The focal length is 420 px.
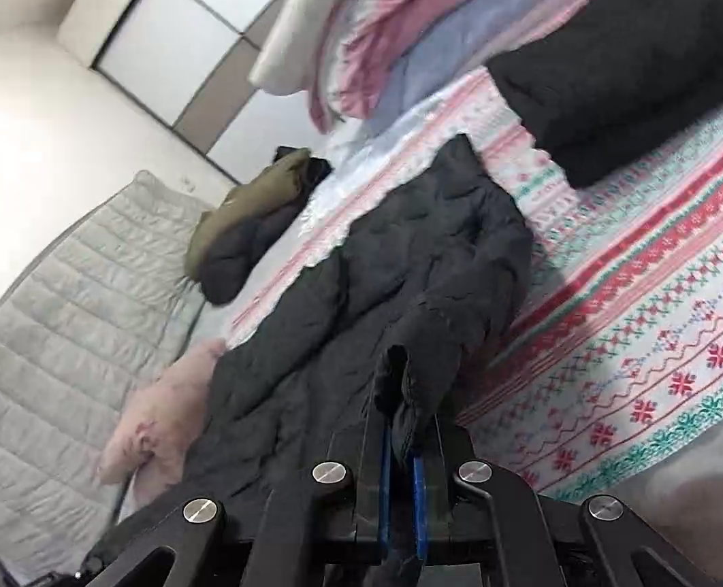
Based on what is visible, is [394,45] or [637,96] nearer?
[637,96]

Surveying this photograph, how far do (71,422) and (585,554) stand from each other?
3.886 feet

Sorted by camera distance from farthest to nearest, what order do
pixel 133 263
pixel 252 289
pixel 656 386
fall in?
pixel 133 263 > pixel 252 289 > pixel 656 386

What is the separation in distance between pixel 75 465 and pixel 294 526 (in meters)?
1.099

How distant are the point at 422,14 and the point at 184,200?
150.7cm

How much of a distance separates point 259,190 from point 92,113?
1453 millimetres

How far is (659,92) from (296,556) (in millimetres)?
356

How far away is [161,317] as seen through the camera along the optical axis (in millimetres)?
1338

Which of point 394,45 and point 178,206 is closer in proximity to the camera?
point 394,45

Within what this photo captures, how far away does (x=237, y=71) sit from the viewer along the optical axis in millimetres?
2069

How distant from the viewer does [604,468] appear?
0.194 meters

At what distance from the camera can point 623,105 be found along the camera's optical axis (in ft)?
0.843

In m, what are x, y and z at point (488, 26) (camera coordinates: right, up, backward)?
(0.243, 0.540, -0.695)

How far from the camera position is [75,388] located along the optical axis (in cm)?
94.1

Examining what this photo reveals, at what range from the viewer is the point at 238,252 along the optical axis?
123.1cm

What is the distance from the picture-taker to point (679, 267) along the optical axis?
8.45 inches

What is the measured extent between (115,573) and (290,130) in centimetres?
246.2

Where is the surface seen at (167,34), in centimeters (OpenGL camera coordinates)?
(-116.7, 146.4, -190.3)

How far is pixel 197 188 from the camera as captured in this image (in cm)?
219.3

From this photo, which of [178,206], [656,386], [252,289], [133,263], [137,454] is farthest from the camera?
[178,206]

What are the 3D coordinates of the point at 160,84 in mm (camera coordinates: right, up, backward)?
(-1239, 1223, -2091)

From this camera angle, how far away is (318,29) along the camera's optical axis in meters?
0.805
